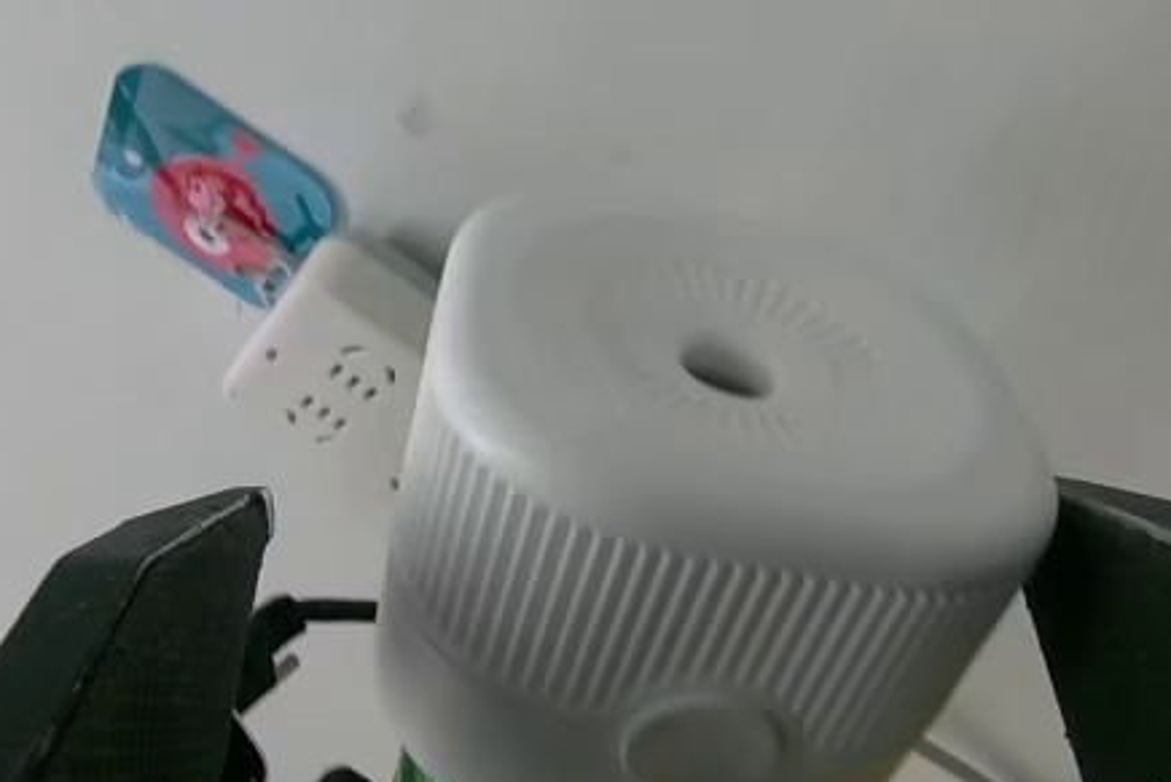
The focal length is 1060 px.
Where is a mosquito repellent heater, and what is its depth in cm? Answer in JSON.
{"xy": [726, 503], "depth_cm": 7.5}
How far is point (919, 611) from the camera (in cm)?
8.0
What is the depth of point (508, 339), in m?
0.08
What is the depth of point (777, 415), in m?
0.08
